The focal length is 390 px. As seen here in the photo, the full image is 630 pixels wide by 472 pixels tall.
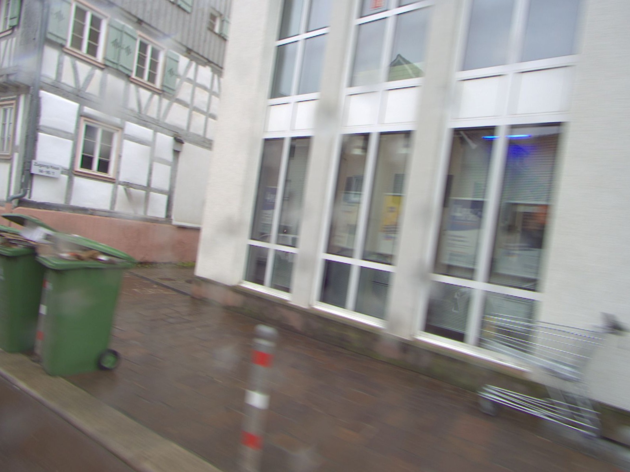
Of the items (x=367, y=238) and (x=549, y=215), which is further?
(x=367, y=238)

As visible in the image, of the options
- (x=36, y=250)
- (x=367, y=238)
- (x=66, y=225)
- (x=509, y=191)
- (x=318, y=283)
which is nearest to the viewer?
(x=36, y=250)

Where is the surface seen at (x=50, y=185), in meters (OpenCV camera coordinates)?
(-6.49, -1.19, 9.64)

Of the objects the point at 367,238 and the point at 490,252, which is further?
the point at 367,238

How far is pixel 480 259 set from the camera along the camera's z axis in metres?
4.71

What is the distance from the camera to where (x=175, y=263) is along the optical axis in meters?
12.4

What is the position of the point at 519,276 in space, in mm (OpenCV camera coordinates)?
(2481, 477, 4659)

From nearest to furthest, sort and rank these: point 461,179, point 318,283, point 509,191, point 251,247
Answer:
point 509,191
point 461,179
point 318,283
point 251,247

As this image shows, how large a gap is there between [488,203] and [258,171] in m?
4.11

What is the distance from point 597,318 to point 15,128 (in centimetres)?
1198

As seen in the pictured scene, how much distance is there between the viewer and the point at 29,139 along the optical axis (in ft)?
30.0

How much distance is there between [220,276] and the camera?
7.33m

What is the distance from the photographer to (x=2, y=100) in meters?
9.84

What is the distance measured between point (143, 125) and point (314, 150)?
727 cm

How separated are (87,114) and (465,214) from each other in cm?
967

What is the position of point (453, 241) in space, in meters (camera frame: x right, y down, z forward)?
(1.86, 0.07, 5.21)

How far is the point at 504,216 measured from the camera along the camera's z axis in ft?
16.1

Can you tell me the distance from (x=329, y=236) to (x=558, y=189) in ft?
10.3

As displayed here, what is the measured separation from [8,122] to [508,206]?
11.4 meters

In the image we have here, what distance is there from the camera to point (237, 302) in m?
6.86

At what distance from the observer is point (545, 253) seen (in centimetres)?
451

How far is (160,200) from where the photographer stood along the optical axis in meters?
12.0

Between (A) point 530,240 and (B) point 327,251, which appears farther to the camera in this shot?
(B) point 327,251
